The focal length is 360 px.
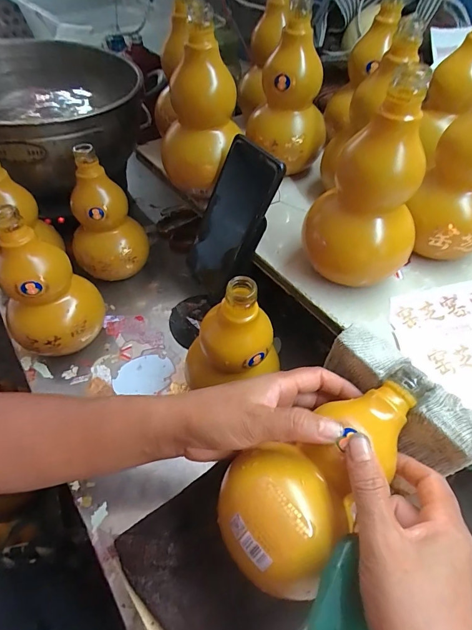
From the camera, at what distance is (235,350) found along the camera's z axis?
0.314 m

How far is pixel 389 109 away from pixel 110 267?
0.373 meters

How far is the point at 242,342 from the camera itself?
31.0cm

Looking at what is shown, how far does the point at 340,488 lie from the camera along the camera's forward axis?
23.8 centimetres

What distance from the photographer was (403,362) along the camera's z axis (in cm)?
27.7

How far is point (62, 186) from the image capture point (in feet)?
1.603

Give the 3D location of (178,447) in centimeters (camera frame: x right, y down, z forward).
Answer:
(-4.3, 10.1, 27.0)

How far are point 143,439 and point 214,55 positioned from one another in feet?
1.154

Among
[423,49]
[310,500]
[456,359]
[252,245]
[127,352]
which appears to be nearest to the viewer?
[310,500]

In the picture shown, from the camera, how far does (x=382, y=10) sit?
0.411 metres

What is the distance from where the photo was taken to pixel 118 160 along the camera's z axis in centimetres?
56.7

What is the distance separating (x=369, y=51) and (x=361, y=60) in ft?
0.061

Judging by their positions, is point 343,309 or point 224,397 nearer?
point 224,397

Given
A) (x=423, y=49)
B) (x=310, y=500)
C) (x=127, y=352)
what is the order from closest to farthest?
(x=310, y=500)
(x=127, y=352)
(x=423, y=49)

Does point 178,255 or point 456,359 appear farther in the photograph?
point 178,255

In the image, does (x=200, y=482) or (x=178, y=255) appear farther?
(x=178, y=255)

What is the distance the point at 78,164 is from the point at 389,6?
401mm

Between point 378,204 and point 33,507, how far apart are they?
0.847 m

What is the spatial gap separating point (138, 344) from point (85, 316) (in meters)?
0.074

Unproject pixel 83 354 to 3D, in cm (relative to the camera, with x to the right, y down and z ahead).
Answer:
(-18.5, 4.9, 44.0)

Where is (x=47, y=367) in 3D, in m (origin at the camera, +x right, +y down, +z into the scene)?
(-0.224, 0.063, 0.428)

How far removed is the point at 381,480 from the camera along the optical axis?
0.209 metres

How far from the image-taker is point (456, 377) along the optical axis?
0.294m
